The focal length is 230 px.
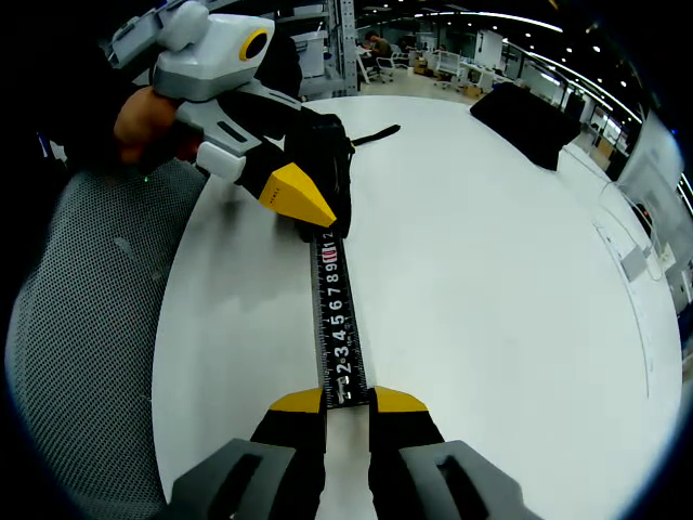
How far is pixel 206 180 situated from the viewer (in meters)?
0.29

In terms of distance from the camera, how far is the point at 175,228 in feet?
0.73

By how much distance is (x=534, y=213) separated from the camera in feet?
0.61

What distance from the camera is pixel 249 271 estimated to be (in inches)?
6.69

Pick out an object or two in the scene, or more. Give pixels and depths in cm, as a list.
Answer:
- blade [334,314]: 12.3 cm

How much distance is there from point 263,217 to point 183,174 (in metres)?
0.19

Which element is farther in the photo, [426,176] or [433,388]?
[426,176]

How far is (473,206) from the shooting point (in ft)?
0.63

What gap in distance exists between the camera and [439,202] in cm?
19.6

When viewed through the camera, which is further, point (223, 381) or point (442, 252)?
point (442, 252)

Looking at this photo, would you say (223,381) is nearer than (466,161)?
Yes

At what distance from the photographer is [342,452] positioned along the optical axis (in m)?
0.10

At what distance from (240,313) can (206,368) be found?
0.166ft

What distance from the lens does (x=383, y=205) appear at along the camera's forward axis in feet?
0.65

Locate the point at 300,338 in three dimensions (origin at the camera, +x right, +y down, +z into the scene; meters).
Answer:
(-0.031, 0.042, 0.142)

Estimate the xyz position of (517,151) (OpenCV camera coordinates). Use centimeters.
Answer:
(27.3, -19.9, 25.6)

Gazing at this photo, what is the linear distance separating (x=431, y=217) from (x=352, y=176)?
0.09m

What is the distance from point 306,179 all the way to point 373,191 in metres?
0.09
